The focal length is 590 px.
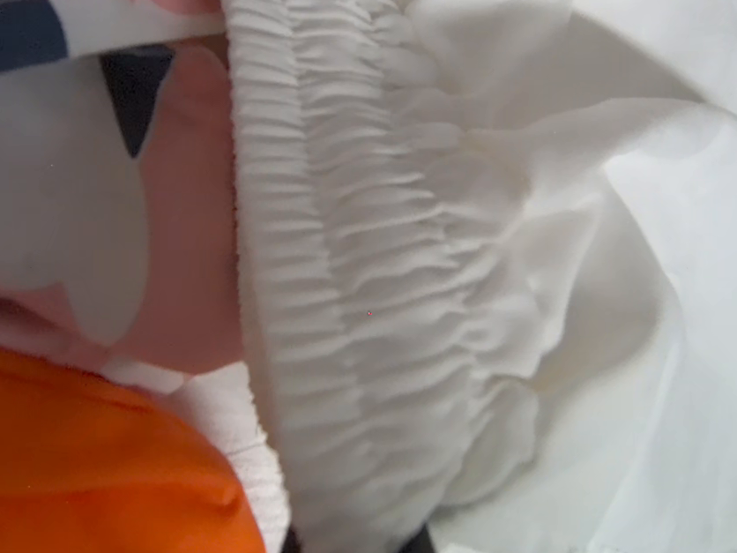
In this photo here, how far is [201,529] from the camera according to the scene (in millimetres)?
134

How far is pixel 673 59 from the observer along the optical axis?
0.178 m

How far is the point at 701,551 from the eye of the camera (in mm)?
224

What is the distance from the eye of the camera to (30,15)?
0.088 meters

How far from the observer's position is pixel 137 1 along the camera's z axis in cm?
9.4

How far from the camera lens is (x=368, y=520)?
0.276ft

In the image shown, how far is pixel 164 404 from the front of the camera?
0.143m

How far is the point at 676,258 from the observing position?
7.02 inches
